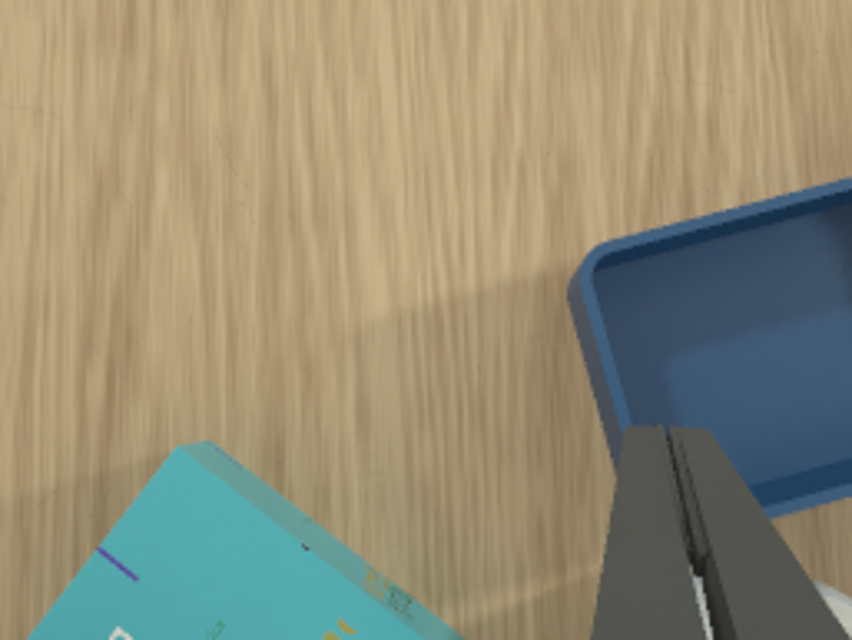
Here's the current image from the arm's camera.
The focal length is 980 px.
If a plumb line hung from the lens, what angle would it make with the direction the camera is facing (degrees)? 6 deg
